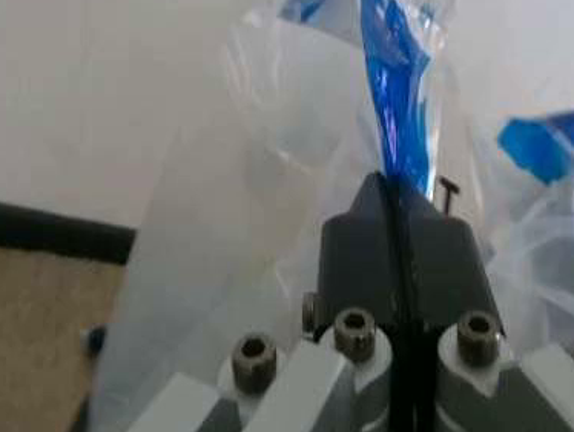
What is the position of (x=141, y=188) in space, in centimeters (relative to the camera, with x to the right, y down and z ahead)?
(-16.3, -2.4, 59.4)

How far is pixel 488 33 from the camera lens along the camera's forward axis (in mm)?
543

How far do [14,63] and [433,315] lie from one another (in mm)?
474

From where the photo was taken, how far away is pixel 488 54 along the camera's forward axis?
22.18 inches

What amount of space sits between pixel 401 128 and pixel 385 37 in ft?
0.069

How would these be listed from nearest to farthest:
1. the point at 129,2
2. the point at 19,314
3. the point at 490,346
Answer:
the point at 490,346 → the point at 129,2 → the point at 19,314

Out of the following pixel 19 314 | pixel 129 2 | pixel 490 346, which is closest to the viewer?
pixel 490 346

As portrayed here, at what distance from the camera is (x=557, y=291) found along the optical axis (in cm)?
24.8

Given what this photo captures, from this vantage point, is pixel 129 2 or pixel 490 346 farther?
pixel 129 2

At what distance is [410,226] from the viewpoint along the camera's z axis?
0.376ft

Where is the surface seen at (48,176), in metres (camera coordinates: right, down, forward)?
(-0.248, -0.032, 0.556)

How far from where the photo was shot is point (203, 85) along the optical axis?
51.9 centimetres

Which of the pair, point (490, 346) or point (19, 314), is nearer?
point (490, 346)

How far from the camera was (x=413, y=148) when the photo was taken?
0.136 meters

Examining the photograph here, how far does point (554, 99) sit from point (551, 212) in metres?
0.457

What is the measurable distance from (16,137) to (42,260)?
14.5 centimetres

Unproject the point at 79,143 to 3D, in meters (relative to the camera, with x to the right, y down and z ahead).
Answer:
(-0.210, -0.055, 0.536)

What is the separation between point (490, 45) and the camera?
0.555m

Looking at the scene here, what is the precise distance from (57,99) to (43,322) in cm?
20.1

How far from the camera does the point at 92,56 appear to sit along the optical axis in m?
0.476

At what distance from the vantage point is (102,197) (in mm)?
590

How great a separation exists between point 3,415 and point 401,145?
52.5 centimetres

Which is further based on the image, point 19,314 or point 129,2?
point 19,314
